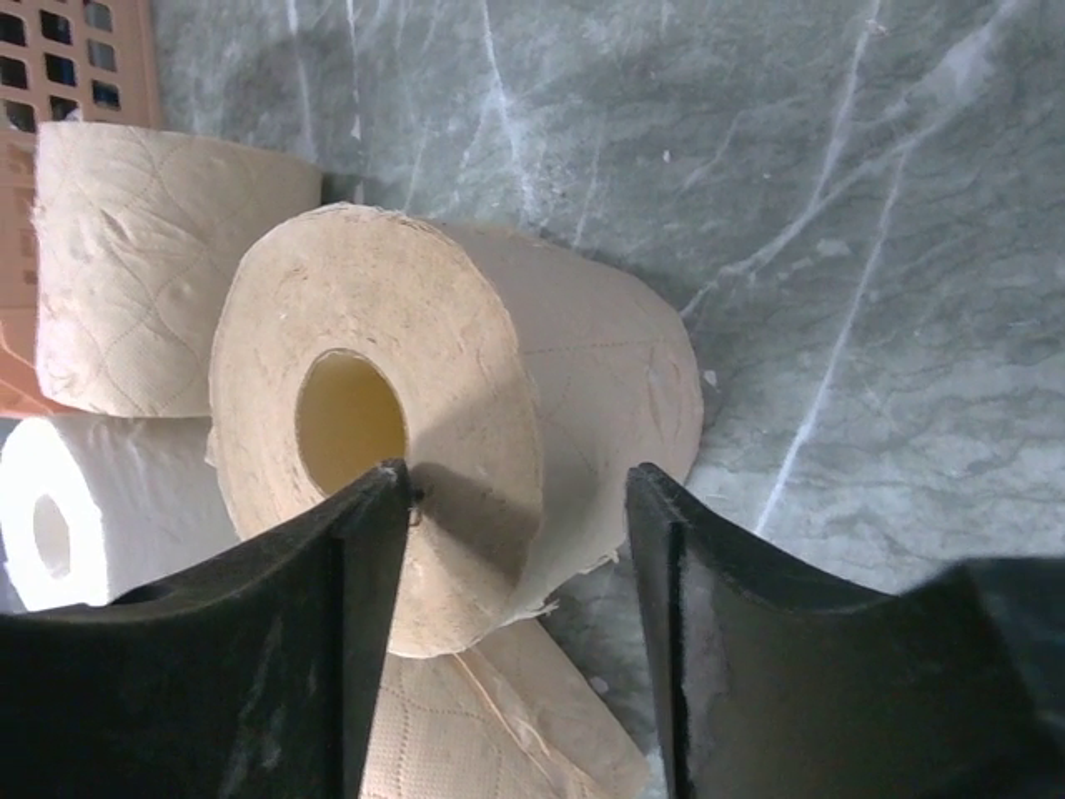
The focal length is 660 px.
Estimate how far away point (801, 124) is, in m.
0.195
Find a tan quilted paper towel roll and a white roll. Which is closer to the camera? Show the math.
Tan quilted paper towel roll: pixel (150, 217), depth ≈ 23.5 cm
White roll: pixel (112, 506), depth ≈ 26.0 cm
Compare the depths: 23.5 < 26.0
Closer: tan quilted paper towel roll
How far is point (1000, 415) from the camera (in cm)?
17.7
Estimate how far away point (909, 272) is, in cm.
18.4
